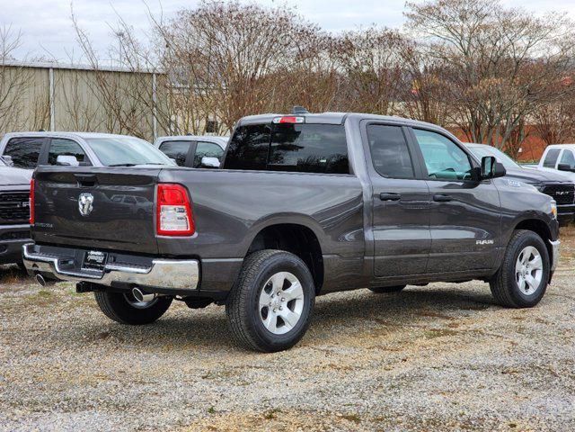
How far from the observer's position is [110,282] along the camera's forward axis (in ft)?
20.0

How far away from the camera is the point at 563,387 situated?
5.51 m

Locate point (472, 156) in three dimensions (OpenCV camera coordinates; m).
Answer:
(1.79, -0.58, 8.24)

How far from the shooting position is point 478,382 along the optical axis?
5.62 metres

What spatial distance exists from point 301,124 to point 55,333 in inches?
109

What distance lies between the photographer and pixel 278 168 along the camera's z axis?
751 cm

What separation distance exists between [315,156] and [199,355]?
203cm

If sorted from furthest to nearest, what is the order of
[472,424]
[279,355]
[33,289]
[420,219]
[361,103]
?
1. [361,103]
2. [33,289]
3. [420,219]
4. [279,355]
5. [472,424]

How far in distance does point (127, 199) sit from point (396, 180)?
98.0 inches

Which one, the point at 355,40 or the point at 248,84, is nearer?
the point at 248,84

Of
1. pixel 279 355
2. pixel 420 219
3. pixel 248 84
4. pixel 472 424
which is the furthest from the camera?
pixel 248 84

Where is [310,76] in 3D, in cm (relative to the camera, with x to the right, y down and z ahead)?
(64, -389, 2378)

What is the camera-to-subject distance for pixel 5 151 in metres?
11.8

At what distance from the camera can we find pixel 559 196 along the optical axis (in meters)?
15.7

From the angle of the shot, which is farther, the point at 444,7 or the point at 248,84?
the point at 444,7

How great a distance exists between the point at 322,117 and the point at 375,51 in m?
29.4

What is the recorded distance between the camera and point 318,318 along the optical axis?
800 cm

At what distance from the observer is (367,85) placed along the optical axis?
33938 millimetres

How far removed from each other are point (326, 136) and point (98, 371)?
2.78 meters

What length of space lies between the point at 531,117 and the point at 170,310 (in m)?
39.6

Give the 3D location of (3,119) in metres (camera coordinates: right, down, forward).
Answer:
(-6.77, -2.30, 20.20)

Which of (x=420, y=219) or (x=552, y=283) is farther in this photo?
(x=552, y=283)

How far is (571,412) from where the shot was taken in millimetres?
4980
